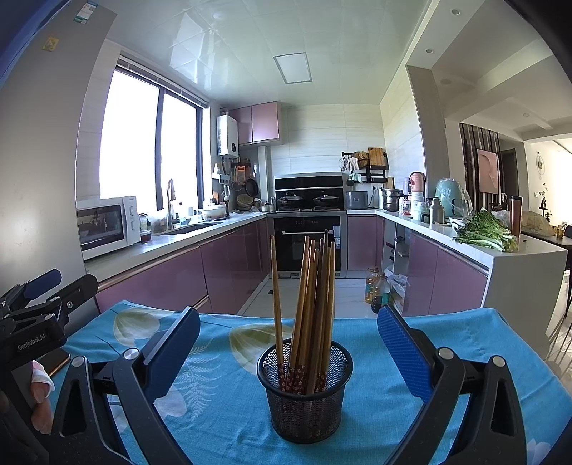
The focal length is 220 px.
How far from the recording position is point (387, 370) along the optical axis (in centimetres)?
25.6

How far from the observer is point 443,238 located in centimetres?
76.1

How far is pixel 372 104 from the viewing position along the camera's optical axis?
94.33 inches

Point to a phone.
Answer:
(59,360)

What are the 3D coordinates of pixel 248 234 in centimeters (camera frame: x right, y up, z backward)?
(-35.6, 11.8, -201.7)

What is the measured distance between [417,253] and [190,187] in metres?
2.20

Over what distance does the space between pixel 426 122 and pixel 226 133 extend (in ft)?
6.96

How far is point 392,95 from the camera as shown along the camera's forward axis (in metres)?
1.82

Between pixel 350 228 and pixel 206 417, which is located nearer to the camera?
pixel 206 417

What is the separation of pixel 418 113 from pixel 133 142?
231.1 cm

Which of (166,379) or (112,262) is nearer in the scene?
(166,379)

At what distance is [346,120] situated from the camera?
2.53 metres

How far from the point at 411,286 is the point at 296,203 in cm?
167.7

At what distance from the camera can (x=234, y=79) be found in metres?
1.73

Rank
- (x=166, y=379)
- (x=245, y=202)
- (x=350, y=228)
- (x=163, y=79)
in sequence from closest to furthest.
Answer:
(x=166, y=379) → (x=163, y=79) → (x=350, y=228) → (x=245, y=202)

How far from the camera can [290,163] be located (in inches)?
110.13

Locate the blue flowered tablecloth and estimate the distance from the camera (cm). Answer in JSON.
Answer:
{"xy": [228, 411], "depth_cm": 21.0}

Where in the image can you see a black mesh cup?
[304, 393]

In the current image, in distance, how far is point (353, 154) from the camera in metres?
2.57

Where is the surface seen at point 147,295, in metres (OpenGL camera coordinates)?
(-0.569, -0.197, -0.751)
